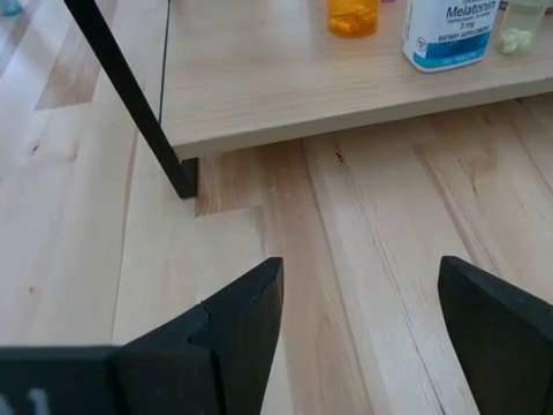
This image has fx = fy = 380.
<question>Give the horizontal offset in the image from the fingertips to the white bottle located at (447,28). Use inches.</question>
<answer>right 2.2 in</answer>
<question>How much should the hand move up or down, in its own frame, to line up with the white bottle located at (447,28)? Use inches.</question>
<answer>up 3.0 in</answer>
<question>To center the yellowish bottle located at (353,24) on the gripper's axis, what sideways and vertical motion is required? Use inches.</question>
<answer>right 0.1 in, then up 3.3 in</answer>
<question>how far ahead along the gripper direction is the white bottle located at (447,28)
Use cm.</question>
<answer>14.5 cm</answer>
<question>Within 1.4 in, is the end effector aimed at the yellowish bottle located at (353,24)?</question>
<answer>no</answer>
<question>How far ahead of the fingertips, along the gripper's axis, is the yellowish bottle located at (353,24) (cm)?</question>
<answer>20.6 cm</answer>
